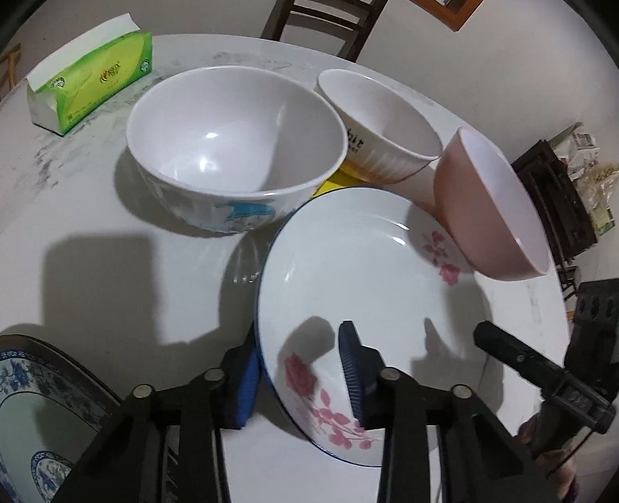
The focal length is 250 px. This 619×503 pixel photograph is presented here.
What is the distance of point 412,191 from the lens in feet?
0.74

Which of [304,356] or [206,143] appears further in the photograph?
[206,143]

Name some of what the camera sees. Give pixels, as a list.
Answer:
- white table (85, 241)

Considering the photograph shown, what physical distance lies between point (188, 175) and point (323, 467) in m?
0.20

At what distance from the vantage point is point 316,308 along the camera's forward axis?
138 mm

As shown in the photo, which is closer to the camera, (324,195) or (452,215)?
(324,195)

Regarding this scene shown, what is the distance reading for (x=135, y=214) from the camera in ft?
0.41

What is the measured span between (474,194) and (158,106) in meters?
0.20

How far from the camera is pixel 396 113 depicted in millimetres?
202

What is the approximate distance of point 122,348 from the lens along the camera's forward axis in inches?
3.65

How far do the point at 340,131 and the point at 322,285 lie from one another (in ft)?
0.29

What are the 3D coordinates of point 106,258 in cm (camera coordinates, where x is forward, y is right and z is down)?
(10.7, -11.7, 0.2)

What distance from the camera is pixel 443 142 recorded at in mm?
334

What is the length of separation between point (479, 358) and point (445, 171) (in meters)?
0.15

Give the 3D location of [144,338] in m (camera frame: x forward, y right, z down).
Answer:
(0.100, -0.084, 0.043)

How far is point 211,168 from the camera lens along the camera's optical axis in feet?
0.51

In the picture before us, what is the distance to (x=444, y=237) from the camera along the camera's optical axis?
17.4cm

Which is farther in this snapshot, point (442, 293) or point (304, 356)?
point (442, 293)
